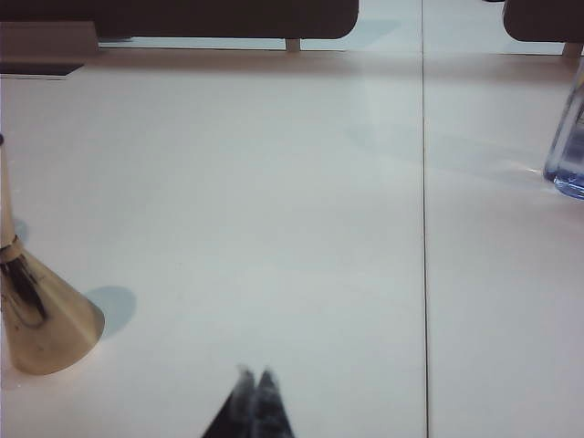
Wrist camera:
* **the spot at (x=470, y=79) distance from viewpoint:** 536 mm
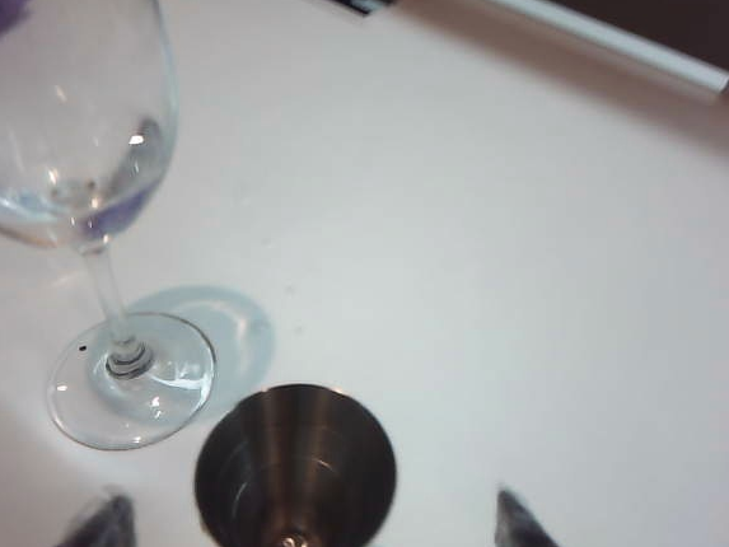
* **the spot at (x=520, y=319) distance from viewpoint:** 324 mm
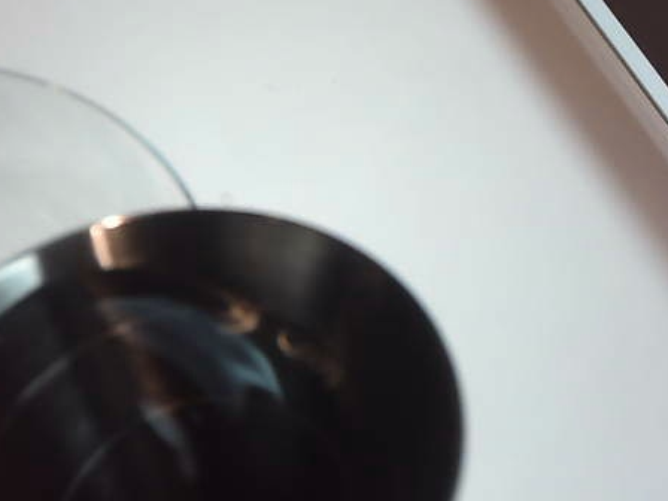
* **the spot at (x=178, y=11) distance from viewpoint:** 380 mm
